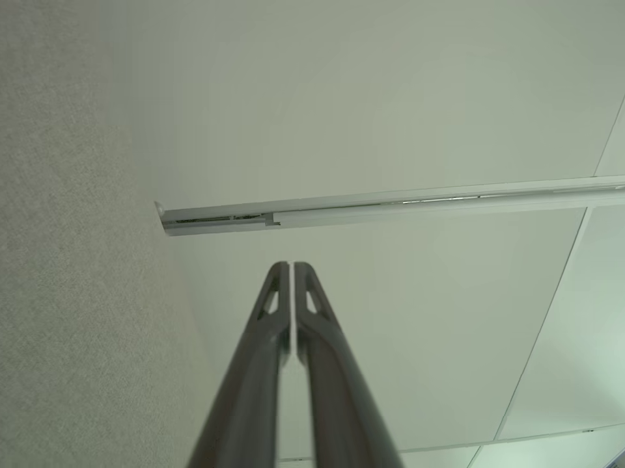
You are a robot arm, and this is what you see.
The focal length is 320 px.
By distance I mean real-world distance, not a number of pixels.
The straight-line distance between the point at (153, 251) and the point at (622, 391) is 157.2 centimeters.
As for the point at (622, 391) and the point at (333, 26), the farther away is the point at (622, 391).
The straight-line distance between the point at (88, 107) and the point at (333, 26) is 43.0 centimeters.
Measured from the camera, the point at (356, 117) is 60.6 centimeters away.
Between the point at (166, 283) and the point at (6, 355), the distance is 22.4 centimeters.
